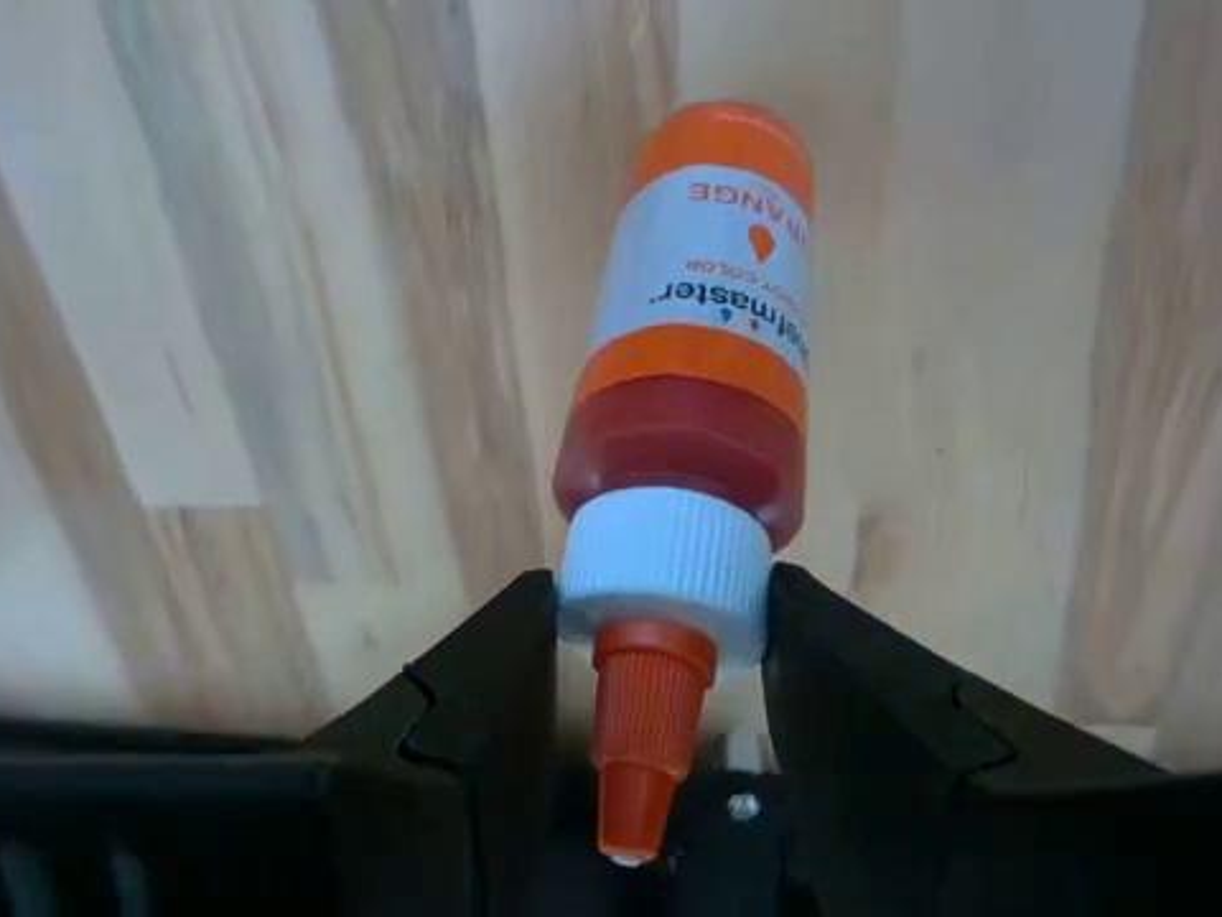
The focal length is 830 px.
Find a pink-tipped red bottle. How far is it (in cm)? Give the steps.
Pixel: (678, 480)
Endpoints: (556, 477), (803, 488)
Apparent size = √((803 − 556)² + (488 − 477)²) = 247 px
True size ≈ 3.2 cm
Distance from the camera = focal length × true size / apparent size = 830 × 3.2 / 247 = 10.8 cm
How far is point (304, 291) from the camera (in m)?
0.212
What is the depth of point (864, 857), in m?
0.076
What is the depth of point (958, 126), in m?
0.168
